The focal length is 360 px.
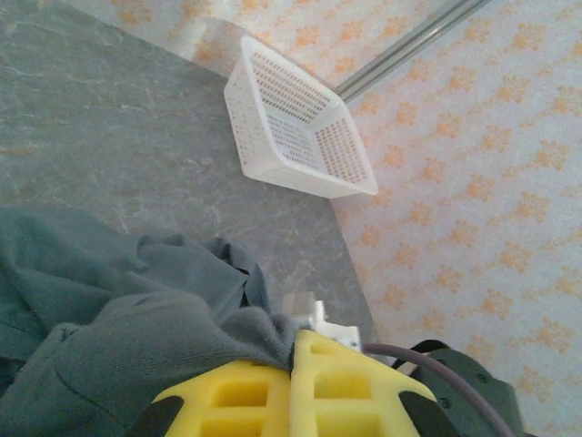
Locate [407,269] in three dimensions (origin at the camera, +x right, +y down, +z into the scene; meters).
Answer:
(0.259, 0.108, 0.762)

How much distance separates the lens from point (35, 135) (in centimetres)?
37.8

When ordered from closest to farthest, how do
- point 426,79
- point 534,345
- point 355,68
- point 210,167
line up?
point 210,167
point 534,345
point 426,79
point 355,68

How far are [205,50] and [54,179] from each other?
15.00 inches

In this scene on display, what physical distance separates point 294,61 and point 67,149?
19.32 inches

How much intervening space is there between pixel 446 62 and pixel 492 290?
0.466m

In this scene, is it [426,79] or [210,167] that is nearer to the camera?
[210,167]

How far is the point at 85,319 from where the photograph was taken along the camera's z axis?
296mm

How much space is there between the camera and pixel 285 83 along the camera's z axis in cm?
73.1

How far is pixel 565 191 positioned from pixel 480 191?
0.129m

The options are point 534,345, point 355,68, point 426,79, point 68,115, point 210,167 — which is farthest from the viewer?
point 355,68

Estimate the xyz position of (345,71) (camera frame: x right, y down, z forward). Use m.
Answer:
(0.133, -0.336, 0.810)

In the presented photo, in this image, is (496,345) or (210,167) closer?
(210,167)

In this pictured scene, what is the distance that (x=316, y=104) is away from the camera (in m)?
0.820

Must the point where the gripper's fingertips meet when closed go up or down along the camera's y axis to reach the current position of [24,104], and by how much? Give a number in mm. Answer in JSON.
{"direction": "up", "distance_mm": 159}

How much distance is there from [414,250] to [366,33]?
1.496 feet

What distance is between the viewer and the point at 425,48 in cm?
76.0

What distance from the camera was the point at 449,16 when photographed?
0.707 meters

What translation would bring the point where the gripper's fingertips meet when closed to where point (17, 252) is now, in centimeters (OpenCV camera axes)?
(-21.4, -0.8, 18.7)

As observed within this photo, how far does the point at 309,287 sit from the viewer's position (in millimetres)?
626

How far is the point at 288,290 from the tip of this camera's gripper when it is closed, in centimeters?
49.4

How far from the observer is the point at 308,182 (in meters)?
0.662

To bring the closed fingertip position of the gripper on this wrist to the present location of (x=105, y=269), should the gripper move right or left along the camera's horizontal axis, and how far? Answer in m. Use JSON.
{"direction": "left", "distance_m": 0.162}

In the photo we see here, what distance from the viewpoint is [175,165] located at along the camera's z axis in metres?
0.510

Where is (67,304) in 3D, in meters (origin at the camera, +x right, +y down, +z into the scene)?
(-0.179, 0.070, 0.290)

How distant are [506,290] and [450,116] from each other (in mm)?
355

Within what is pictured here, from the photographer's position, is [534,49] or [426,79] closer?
[534,49]
